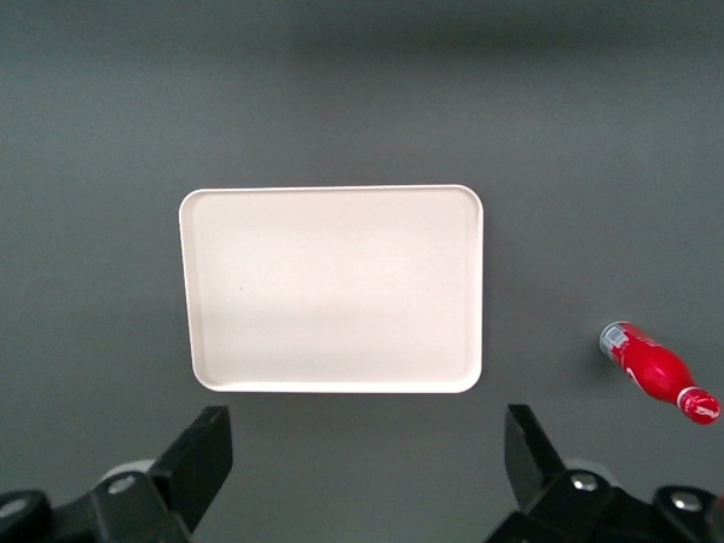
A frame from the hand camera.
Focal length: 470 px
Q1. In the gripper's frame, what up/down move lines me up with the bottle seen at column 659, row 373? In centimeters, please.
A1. down by 10.5 cm

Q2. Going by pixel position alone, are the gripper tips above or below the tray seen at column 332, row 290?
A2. below

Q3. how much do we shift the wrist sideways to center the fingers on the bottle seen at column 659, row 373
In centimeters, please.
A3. right by 27.5 cm

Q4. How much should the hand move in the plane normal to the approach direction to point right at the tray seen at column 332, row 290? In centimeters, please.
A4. left by 6.8 cm, then down by 5.0 cm

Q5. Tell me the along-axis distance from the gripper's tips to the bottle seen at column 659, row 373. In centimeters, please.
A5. 29.7 cm

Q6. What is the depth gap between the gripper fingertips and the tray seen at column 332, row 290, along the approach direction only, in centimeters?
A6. 43.5 cm

